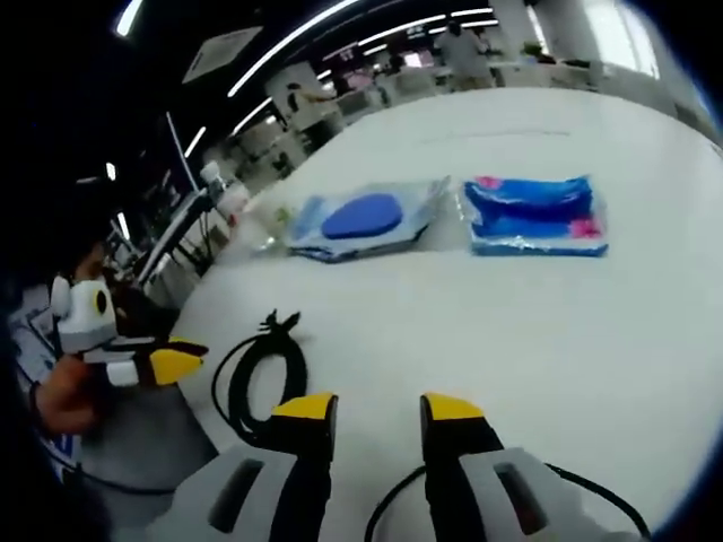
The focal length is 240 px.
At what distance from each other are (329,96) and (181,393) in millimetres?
3285

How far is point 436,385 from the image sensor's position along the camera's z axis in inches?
5.28

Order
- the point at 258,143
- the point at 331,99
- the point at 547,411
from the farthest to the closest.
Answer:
the point at 258,143 → the point at 331,99 → the point at 547,411

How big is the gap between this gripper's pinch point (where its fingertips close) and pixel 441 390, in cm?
3.3

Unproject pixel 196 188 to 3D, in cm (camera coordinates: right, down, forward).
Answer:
(-39.8, -21.3, 39.9)

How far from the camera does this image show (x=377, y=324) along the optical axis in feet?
0.601

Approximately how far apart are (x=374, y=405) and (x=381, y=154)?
0.456 metres

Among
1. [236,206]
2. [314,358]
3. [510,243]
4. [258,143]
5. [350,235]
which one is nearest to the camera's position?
[510,243]

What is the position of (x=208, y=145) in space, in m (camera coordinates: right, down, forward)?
(-3.236, -2.713, 3.301)

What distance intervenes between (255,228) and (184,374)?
262 millimetres

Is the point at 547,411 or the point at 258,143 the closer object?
the point at 547,411

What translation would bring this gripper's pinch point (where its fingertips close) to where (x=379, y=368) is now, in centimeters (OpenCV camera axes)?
(-0.6, 0.5, 3.1)

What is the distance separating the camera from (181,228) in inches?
15.87

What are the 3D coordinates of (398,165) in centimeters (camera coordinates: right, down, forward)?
(4.4, -19.6, 36.5)

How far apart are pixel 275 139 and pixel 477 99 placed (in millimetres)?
4154

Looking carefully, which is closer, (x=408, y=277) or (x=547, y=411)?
(x=547, y=411)

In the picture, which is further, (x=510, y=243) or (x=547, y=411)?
(x=510, y=243)

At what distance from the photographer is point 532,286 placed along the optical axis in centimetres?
14.3

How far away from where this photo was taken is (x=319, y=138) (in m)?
2.729

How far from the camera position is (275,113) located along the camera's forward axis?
328.2 centimetres

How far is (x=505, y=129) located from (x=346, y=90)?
9.491 feet

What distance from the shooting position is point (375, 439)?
126 millimetres

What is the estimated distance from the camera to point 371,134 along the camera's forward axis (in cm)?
60.9

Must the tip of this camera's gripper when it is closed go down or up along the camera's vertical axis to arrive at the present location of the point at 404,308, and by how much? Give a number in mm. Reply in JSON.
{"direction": "up", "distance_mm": 35}

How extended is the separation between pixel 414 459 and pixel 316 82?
11.853 ft

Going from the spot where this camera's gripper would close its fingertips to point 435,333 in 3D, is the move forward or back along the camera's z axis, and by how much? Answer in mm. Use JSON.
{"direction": "forward", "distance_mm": 29}

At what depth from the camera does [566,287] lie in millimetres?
128
